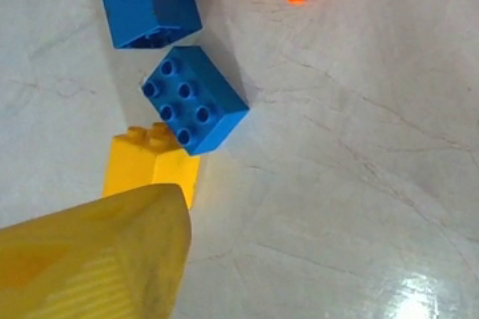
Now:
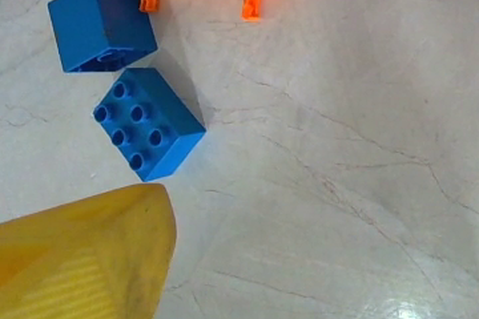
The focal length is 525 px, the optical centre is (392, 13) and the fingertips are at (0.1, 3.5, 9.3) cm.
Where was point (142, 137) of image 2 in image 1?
[189, 114]
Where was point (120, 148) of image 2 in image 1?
[168, 123]
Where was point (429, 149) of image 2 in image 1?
[470, 136]
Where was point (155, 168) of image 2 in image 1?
[201, 143]
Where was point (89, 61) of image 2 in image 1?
[138, 39]
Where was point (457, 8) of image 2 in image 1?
out of view
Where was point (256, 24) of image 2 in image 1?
[300, 7]
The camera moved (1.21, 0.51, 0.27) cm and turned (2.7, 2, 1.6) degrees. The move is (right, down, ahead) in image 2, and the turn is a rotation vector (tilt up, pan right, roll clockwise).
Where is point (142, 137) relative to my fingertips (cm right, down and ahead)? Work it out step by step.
In image 1: (189, 114)
Lens distortion: small
Without the rotation = (189, 114) rotated by (-2.7, -2, -1.6) degrees = (169, 148)
Parallax in x = 169 - 142 = 27 px
Pixels from centre = 169 - 392 = -223 px
Depth = (focal length * move right - pixels from centre * move ahead) / parallax = (525 * 1.21 - (-223) * 0.27) / 27 = (635.25 - (-60.21)) / 27 = 695.46 / 27 = 25.8 cm
Right of the camera ≈ -12.4 cm
Down from the camera ≈ 6.2 cm
From the fingertips = (right, down, depth) - fingertips = (-12.4, 6.2, 25.8) - (0.1, 3.5, 9.3) = (-12.5, 2.7, 16.5) cm
Would closing now pinch that exact spot? no
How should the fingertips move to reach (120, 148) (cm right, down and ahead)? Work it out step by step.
In image 1: (168, 123)
Lens distortion: small
Without the rotation = (168, 123) rotated by (-2.7, -2, -1.6) degrees = (147, 158)
Parallax in x = 147 - 120 = 27 px
Pixels from centre = 147 - 392 = -245 px
Depth = (focal length * move right - pixels from centre * move ahead) / parallax = (525 * 1.21 - (-245) * 0.27) / 27 = (635.25 - (-66.15)) / 27 = 701.4 / 27 = 26.0 cm
Right of the camera ≈ -13.6 cm
Down from the camera ≈ 6.8 cm
From the fingertips = (right, down, depth) - fingertips = (-13.6, 6.8, 26.0) - (0.1, 3.5, 9.3) = (-13.7, 3.3, 16.7) cm
Would closing now pinch that exact spot? no
